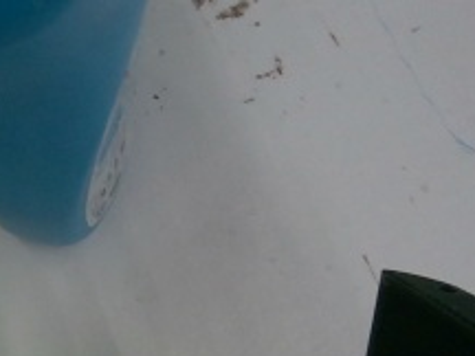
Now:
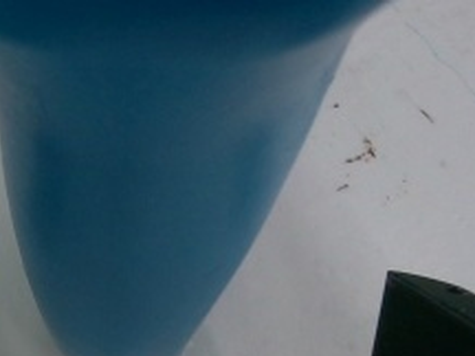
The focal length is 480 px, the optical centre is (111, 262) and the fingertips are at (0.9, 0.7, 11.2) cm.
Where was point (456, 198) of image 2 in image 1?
[341, 117]
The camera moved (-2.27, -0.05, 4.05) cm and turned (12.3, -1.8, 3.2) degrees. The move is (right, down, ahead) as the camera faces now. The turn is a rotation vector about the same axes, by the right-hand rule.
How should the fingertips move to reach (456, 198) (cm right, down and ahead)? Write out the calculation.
Same point in image 1: (341, 117)
Lens distortion: small
With the camera's turn undone = (341, 117) rotated by (-12.3, 1.8, -3.2) degrees = (344, 210)
Shift in x = 344 - 456 = -112 px
Pixels from centre = 344 - 111 = 233 px
Depth = (focal length · move right - pixels from centre · move ahead) / shift = (480 · (-2.27) - 233 · 4.05) / (-112) = (-1089.6 - 943.65) / (-112) = -2033.25 / (-112) = 18.2 cm
Right of the camera ≈ 13.3 cm
Down from the camera ≈ -2.4 cm
Offset = (right, down, depth) - fingertips = (13.3, -2.4, 18.2) - (0.9, 0.7, 11.2) = (12.4, -3.1, 7.0) cm
Is that point where the fingertips would close? no
